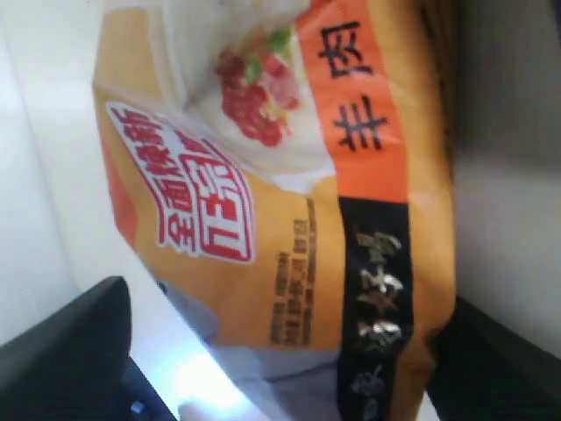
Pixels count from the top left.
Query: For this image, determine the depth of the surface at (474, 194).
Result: around 104 mm
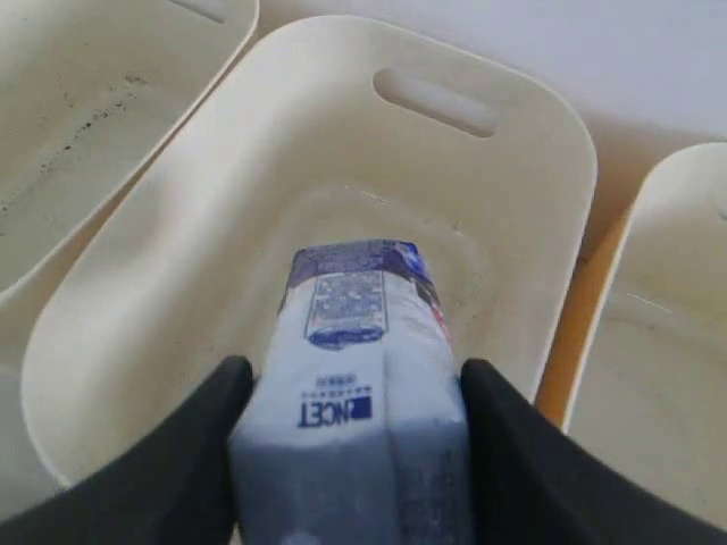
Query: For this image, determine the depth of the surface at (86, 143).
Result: around 422 mm
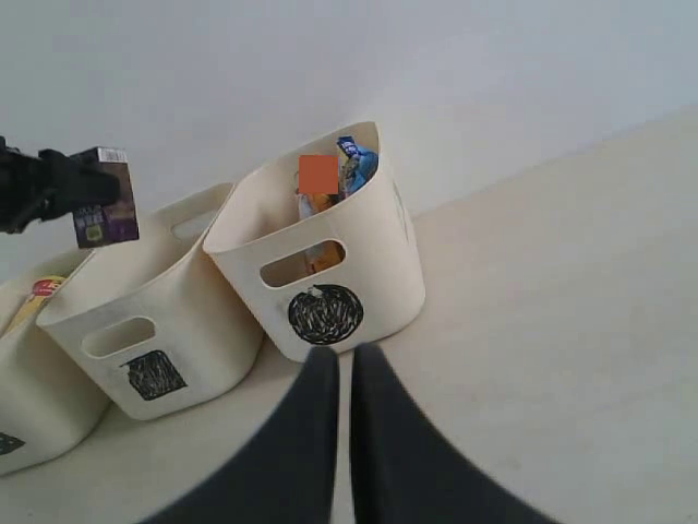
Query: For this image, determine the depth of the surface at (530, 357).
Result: around 398 mm
